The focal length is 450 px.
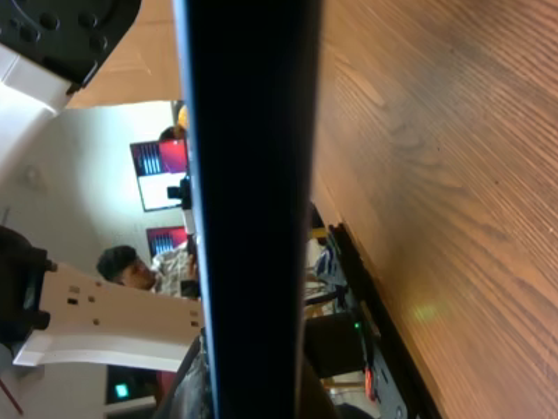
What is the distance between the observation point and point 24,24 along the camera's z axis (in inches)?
6.30

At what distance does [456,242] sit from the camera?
0.339 meters

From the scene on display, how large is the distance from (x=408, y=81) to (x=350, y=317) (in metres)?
0.251

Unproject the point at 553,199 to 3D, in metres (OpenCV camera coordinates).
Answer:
(0.145, -0.006, 0.243)

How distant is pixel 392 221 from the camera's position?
0.440 m

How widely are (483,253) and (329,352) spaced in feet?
0.698

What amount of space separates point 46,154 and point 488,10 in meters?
3.875

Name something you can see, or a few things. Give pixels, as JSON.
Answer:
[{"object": "dark edge-on bar", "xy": [246, 180]}]

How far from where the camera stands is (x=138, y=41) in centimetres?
74.3

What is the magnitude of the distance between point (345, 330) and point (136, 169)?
7.405 ft

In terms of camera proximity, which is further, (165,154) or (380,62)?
(165,154)

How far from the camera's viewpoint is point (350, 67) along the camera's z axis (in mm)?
488

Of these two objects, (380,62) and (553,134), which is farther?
(380,62)

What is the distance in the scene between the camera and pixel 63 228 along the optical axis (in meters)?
3.767

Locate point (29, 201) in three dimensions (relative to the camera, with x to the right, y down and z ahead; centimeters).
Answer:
(-206.6, -6.4, 366.9)

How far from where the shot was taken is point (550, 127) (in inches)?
9.35

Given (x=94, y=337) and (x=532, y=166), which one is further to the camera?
(x=94, y=337)

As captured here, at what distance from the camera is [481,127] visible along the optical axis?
0.291 meters
